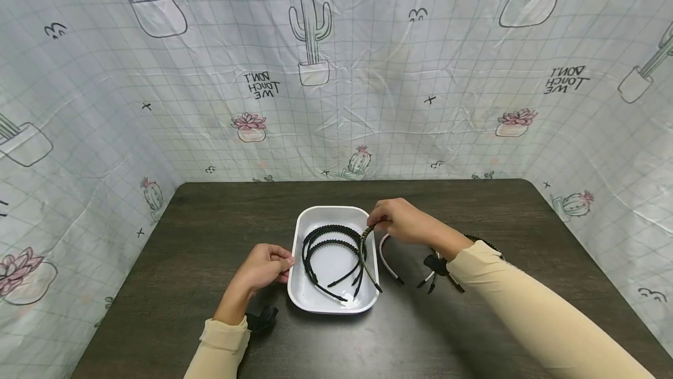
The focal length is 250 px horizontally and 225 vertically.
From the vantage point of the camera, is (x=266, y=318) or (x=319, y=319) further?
(x=319, y=319)

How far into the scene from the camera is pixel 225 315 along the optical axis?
375 mm

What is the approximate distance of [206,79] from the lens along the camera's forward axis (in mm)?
505

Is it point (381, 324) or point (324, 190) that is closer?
point (381, 324)

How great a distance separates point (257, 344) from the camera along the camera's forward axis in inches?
17.82

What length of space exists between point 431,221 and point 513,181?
0.505 meters

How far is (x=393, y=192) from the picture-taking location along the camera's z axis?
684 millimetres

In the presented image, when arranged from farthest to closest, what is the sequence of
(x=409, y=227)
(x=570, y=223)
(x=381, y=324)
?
1. (x=570, y=223)
2. (x=381, y=324)
3. (x=409, y=227)

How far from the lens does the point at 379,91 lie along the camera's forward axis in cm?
53.8

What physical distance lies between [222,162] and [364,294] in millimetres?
503

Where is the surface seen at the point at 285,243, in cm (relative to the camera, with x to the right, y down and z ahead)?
(-9.2, 13.8, 57.8)

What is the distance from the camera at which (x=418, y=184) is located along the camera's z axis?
72.0 cm

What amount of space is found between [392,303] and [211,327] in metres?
0.323

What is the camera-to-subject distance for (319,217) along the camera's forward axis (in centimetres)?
58.4

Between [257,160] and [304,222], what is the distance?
23.8 centimetres

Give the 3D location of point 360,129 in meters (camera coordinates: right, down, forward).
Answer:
(0.083, -0.160, 0.611)

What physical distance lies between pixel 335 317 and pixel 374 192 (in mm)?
349

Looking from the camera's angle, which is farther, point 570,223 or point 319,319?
point 570,223

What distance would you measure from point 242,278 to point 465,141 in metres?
0.602

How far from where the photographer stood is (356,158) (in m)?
0.669

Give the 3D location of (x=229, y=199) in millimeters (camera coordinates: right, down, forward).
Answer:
(-263, 30, 694)

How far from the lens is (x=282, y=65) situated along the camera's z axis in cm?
48.1

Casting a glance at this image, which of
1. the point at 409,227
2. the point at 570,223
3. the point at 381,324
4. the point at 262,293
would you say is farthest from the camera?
the point at 570,223
